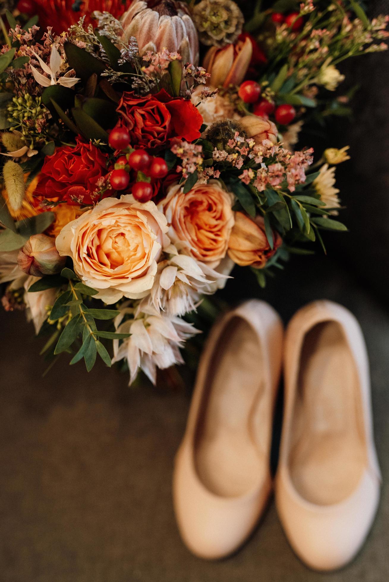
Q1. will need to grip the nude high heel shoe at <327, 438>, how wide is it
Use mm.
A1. 83 mm or so.

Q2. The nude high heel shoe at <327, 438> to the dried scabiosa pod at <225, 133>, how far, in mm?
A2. About 320 mm.

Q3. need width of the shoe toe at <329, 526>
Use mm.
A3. About 84 mm, judging by the image.

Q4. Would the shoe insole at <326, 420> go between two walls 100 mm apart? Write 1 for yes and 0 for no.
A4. 1

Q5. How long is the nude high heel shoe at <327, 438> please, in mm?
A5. My estimate is 250 mm.

